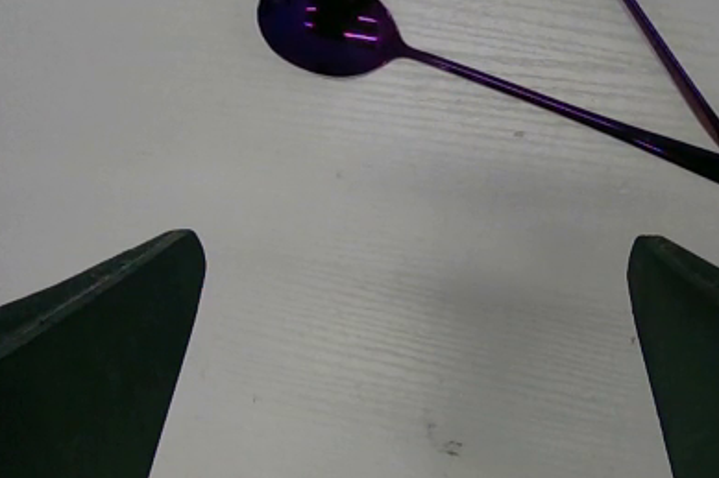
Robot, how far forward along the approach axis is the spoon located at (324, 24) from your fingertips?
Approx. 5.1 in.

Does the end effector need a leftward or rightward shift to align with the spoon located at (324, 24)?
Left.

